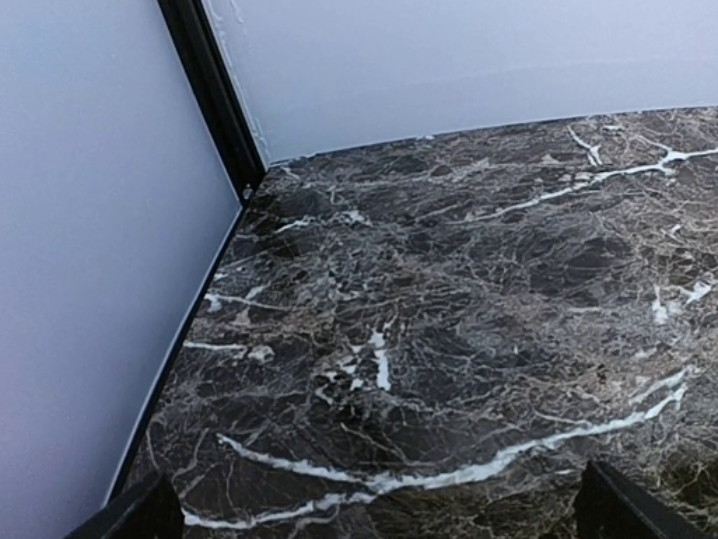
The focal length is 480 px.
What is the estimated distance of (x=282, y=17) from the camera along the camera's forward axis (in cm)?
39.7

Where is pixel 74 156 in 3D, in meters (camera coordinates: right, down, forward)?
(-0.187, -0.072, 0.272)

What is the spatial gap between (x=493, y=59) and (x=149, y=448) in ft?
1.337

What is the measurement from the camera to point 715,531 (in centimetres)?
12.9

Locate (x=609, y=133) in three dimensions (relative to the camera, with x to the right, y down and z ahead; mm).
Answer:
(209, -111, 352)

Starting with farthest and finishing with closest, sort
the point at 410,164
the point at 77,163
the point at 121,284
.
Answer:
the point at 410,164, the point at 121,284, the point at 77,163

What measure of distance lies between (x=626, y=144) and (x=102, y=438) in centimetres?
43.7

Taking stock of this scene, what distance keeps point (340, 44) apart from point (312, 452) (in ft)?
1.151

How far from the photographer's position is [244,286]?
32.2cm

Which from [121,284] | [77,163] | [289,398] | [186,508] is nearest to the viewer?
[186,508]

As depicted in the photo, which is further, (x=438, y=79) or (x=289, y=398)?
(x=438, y=79)

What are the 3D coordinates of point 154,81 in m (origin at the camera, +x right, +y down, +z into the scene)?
(-0.175, -0.158, 0.363)

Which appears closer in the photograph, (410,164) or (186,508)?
(186,508)

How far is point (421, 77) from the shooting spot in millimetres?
419

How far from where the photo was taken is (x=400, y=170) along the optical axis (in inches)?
15.26

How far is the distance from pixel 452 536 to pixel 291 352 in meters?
0.136

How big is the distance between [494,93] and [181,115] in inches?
11.48

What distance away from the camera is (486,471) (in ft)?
0.603

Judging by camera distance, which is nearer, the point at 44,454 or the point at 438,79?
the point at 44,454

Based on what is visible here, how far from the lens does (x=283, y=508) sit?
193mm

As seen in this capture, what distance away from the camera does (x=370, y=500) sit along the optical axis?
0.615 feet

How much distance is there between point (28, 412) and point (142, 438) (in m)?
0.067

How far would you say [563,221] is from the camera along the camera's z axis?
0.288m
